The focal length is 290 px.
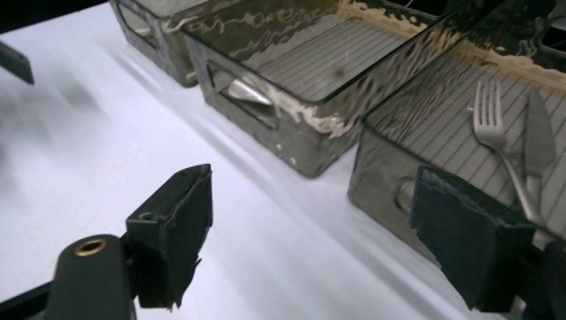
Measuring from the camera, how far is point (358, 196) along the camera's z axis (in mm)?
200

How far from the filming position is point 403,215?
0.570 ft

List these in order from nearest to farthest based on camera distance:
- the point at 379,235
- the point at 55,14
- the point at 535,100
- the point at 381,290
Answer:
the point at 381,290
the point at 379,235
the point at 535,100
the point at 55,14

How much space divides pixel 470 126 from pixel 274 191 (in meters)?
0.186

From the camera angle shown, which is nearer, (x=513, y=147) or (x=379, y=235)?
(x=379, y=235)

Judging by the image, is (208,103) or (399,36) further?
(399,36)

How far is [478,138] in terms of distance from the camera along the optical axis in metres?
0.246

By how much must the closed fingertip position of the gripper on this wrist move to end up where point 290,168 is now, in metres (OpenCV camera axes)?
(-0.003, 0.001, 0.122)

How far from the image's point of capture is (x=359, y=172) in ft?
0.604

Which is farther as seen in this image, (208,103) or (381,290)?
(208,103)

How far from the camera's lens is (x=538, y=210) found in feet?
0.652

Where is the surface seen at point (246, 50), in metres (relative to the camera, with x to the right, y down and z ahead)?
(-0.040, -0.123, 0.324)

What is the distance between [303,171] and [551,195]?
181 millimetres

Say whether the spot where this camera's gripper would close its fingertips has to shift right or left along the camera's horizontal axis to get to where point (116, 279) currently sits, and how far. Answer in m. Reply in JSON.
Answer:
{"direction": "left", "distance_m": 0.039}

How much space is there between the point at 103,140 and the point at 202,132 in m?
0.093

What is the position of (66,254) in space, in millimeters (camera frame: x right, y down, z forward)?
(-44, 19, 59)

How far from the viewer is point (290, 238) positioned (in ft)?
0.645

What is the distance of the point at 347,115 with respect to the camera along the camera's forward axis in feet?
0.664

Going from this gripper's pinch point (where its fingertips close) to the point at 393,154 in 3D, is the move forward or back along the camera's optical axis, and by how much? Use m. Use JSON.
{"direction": "forward", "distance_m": 0.038}

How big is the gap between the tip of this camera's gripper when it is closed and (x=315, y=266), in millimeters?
94

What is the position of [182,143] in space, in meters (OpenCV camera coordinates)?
(-0.090, -0.015, 0.259)

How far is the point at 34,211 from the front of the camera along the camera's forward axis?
22.1 cm

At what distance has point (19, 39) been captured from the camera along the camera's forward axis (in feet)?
1.336

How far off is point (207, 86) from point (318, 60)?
137mm

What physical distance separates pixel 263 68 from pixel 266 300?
243 millimetres

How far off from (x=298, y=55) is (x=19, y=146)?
0.296 meters

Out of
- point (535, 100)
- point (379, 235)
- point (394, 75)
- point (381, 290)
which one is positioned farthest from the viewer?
point (535, 100)
